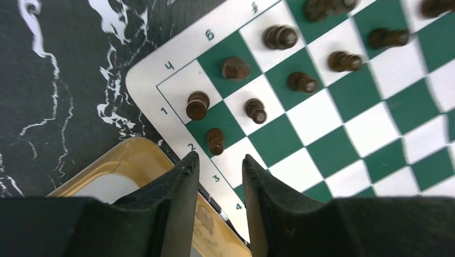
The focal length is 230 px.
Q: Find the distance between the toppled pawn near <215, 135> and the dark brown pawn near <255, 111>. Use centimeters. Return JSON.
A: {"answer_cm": 3.9}
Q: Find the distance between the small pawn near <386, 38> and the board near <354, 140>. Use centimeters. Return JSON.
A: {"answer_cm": 8.3}
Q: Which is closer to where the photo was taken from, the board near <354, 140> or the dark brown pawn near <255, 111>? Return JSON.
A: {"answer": "dark brown pawn"}
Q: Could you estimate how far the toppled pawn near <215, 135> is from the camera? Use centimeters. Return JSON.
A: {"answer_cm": 18.2}
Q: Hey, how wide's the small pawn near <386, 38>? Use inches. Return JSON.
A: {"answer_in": 0.5}
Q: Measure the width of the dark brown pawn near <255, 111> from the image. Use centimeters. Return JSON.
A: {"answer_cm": 1.3}
